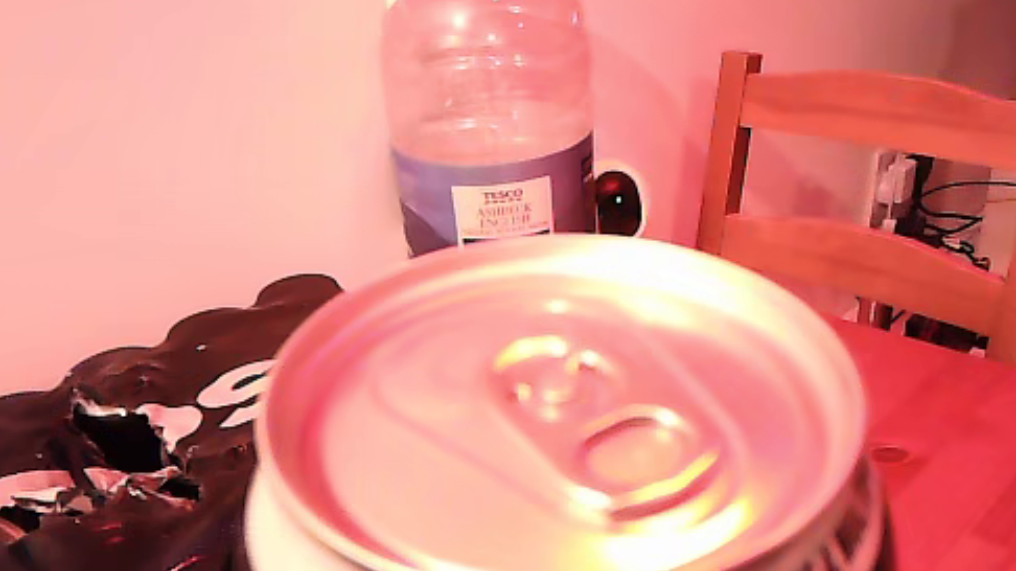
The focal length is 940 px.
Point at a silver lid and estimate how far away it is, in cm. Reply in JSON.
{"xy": [529, 419], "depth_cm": 8.3}
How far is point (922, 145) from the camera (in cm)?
80.7
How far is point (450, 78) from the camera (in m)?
0.649
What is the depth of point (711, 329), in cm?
9.2
